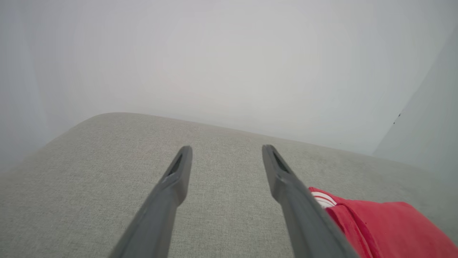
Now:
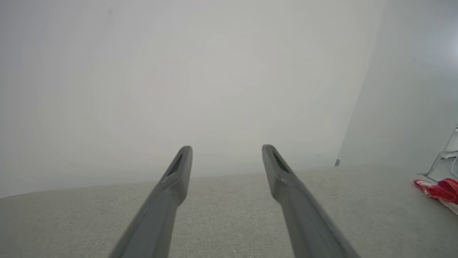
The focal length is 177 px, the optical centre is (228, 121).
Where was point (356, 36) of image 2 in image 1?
[422, 35]
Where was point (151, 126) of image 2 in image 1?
[222, 81]
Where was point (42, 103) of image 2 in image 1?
[154, 48]
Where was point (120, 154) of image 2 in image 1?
[195, 98]
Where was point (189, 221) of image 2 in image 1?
[249, 145]
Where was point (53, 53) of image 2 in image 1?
[169, 12]
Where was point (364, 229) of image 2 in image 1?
[378, 183]
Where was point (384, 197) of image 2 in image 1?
[404, 174]
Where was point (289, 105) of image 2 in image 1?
[339, 88]
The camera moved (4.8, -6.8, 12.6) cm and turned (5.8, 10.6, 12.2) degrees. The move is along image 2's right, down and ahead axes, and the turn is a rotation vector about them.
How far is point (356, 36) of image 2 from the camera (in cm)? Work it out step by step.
Same point in image 1: (422, 35)
Lens distortion: too large to triangulate
Estimated depth: about 54.7 cm
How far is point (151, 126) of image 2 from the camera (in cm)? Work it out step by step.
Same point in image 1: (222, 81)
Lens distortion: small
Corrected for the turn = (222, 81) rotated by (-5.8, -10.6, -12.2) degrees = (183, 104)
Shift in x = 183 - 151 = 32 px
Pixels from centre = 183 - 228 = -45 px
Depth = (focal length * move right - pixels from centre * move ahead) / shift = (177 * 4.8 - (-45) * 12.6) / 32 = (849.6 - (-567)) / 32 = 1416.6 / 32 = 44.3 cm
